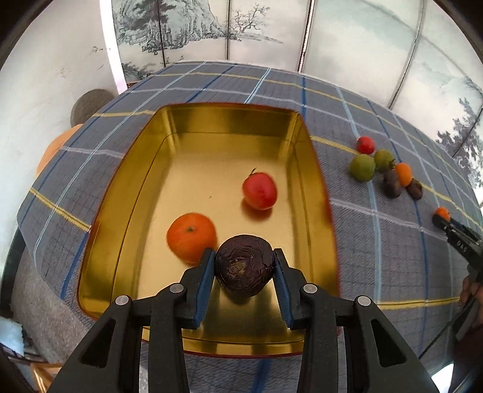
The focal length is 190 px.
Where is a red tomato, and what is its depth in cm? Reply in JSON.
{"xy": [259, 190], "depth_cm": 16.0}
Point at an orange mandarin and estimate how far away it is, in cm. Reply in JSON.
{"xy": [191, 236], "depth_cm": 12.7}
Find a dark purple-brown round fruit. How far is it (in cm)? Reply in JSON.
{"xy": [244, 266], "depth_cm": 10.1}
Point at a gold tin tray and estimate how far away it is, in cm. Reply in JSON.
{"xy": [229, 120], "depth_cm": 21.7}
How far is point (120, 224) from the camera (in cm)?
14.6
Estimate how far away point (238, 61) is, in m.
0.848
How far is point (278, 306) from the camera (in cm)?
13.1
